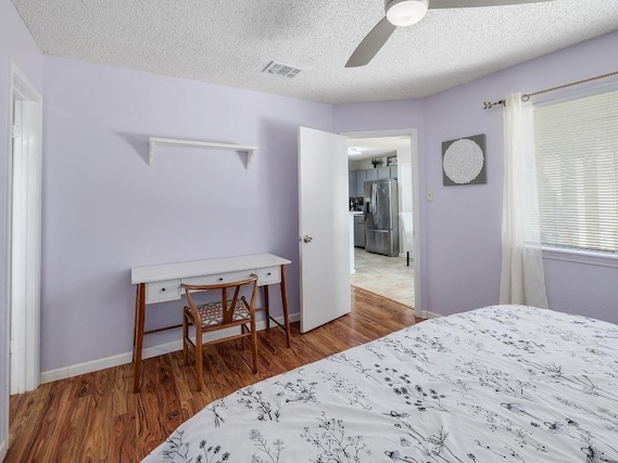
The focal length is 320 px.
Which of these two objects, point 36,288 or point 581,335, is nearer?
point 581,335

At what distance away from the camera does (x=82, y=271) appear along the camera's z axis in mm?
2411

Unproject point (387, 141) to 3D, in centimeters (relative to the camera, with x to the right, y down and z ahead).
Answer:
(146, -167, 589)

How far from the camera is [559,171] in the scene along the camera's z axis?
2.30 metres

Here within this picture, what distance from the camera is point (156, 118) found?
2.66 meters

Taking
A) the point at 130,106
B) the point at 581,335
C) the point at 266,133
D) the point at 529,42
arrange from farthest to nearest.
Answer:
1. the point at 266,133
2. the point at 130,106
3. the point at 529,42
4. the point at 581,335

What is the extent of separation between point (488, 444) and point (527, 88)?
268cm

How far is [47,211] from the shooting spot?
90.6 inches

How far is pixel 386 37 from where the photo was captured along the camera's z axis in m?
1.59

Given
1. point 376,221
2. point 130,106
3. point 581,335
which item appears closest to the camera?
point 581,335

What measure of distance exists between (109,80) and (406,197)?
5.85m

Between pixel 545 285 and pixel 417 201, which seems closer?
pixel 545 285

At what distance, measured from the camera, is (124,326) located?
256 centimetres

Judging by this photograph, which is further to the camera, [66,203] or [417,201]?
[417,201]

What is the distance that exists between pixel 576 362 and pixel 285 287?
202cm

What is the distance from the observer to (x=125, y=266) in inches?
100

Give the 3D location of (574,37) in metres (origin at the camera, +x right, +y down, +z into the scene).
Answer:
(1.77, -1.30, 2.07)

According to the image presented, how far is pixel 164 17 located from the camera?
1.90 meters

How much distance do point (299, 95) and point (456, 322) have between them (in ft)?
8.57

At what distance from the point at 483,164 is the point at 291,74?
1.84 metres

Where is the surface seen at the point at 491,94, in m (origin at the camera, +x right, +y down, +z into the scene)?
(1.57, -1.18, 2.70)

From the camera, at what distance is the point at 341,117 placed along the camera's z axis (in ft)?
11.5

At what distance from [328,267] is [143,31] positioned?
2.38m
